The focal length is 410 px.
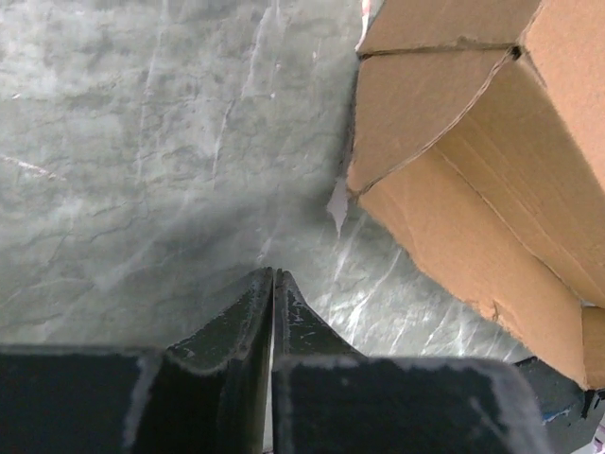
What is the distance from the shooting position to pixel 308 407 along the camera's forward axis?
0.031 meters

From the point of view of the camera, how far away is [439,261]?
150mm

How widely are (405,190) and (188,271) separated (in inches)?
3.09

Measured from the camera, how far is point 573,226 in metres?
0.169

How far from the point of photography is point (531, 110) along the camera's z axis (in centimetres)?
11.1

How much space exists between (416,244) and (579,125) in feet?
0.187

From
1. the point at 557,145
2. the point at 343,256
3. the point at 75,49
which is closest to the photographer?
the point at 75,49

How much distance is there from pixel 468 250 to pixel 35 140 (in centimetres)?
15.6

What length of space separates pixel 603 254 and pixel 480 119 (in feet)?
0.344

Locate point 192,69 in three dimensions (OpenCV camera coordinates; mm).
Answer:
(-32, -46, 117)

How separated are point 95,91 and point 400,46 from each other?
8.9 cm

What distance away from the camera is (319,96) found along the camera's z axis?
141mm

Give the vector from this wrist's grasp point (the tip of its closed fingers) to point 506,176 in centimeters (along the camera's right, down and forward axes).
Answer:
(8.7, -3.8, 0.7)

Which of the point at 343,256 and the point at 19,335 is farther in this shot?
the point at 343,256

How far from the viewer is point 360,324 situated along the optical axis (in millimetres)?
186

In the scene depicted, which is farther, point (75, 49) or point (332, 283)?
point (332, 283)

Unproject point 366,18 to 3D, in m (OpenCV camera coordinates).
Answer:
(0.022, -0.072, 0.141)

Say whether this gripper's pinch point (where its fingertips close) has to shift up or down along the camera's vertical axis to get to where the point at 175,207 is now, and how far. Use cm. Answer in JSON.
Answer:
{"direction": "up", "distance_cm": 2.4}

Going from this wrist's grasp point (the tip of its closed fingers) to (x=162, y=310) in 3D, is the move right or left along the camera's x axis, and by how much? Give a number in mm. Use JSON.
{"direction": "left", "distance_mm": 37}

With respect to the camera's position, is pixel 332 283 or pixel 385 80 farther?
pixel 332 283

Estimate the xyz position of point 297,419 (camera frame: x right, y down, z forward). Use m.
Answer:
(0.000, 0.015, 0.031)

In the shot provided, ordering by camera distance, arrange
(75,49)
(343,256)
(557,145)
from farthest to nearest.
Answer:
(343,256) → (557,145) → (75,49)

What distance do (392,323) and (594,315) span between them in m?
0.176

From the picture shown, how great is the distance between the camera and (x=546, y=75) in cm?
10.1

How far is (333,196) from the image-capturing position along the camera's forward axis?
0.514ft

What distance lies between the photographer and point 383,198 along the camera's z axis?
0.422ft

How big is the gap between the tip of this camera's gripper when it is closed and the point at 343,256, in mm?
34
